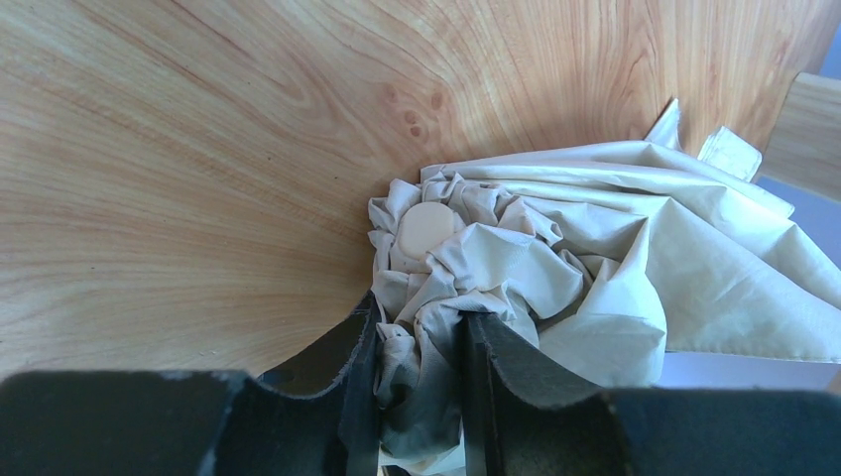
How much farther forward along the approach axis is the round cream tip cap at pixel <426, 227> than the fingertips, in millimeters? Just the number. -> 7
